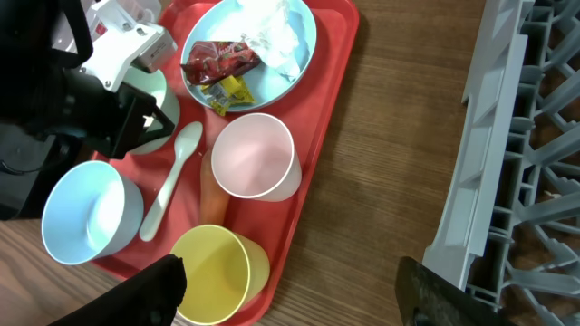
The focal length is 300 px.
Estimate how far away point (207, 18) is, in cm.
40.6
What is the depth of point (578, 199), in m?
0.185
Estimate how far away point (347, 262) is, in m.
0.287
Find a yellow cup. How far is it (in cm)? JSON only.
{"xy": [227, 263], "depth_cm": 30.2}
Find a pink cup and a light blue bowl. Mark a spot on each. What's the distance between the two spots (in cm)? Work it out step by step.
Pink cup: pixel (256, 168), depth ≈ 32.8 cm
Light blue bowl: pixel (93, 208), depth ≈ 38.6 cm
Difference in the image plane ≈ 22.9 cm
Depth difference = 38.6 - 32.8 = 5.8 cm
Distance = √(difference in the image plane² + depth difference²) = √(22.9² + 5.8²) = 23.6 cm
